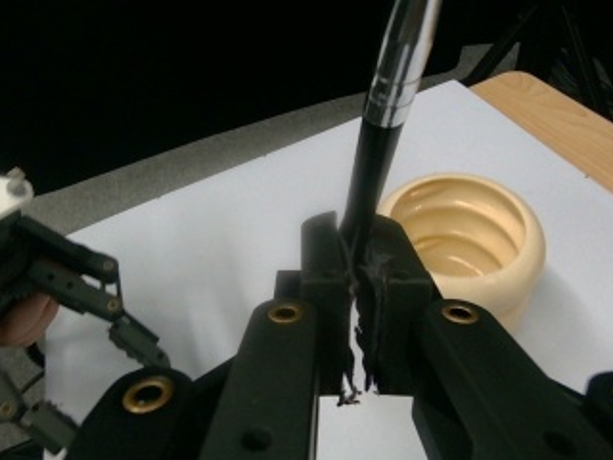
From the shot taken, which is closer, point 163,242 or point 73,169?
point 163,242

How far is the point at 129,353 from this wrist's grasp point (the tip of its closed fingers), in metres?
0.151

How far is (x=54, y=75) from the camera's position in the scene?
3.425 feet

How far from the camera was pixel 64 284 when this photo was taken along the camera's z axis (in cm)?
21.1

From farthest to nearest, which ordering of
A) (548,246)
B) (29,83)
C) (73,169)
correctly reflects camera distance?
1. (73,169)
2. (29,83)
3. (548,246)

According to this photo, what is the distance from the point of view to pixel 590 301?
303mm

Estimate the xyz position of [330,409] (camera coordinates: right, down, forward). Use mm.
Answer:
(17, 124, 288)

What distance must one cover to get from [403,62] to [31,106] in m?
1.285

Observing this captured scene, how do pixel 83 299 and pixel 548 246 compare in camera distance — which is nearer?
pixel 83 299

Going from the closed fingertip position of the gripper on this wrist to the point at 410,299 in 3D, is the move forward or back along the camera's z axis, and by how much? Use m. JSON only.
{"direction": "back", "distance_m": 0.037}

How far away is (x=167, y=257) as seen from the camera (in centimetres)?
40.2

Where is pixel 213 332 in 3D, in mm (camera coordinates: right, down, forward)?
(-76, 84, 343)

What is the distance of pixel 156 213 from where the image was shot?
443 millimetres

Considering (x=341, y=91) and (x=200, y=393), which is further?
(x=341, y=91)

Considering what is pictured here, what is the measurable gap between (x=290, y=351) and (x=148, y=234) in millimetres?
397

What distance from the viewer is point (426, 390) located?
7.2 cm

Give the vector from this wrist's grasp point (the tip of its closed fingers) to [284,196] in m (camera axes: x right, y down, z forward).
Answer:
(-0.031, -0.041, 0.315)

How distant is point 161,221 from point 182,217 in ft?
0.075

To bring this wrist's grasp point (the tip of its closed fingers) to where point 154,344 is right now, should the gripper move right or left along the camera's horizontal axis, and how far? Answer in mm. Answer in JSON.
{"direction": "left", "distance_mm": 87}

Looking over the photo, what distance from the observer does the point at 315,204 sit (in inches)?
16.30

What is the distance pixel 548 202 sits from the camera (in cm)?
36.6

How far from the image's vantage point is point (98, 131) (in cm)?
120.0

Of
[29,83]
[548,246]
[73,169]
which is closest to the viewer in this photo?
[548,246]

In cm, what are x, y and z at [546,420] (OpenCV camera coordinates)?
(2.8, 2.2, 4.9)

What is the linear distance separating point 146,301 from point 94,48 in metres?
0.923

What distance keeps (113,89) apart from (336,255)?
1228mm

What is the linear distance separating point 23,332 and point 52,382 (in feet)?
0.418
